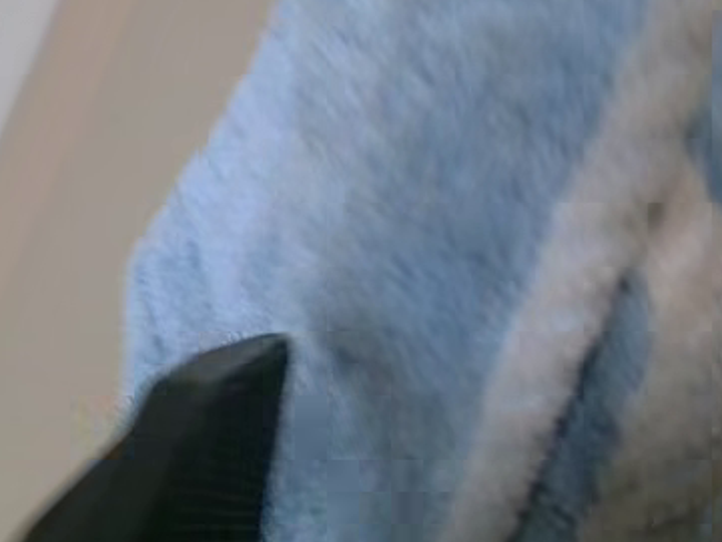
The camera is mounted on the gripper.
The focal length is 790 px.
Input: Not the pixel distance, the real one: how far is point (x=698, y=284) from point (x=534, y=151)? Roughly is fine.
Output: 0.02 m
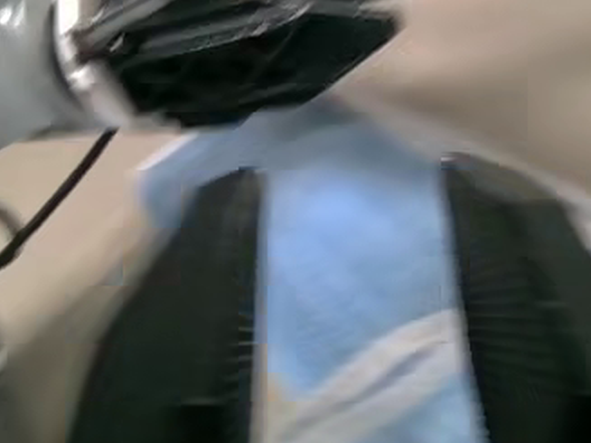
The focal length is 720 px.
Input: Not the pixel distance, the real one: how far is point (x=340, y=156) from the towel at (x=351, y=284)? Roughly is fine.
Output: 0.07 m
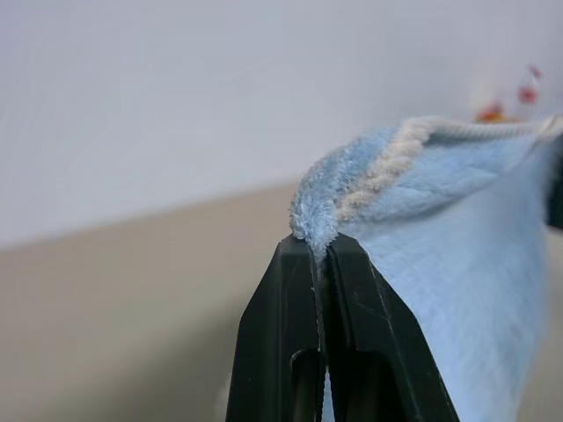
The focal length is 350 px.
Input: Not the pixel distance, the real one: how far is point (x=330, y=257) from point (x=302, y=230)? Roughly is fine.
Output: 0.01 m
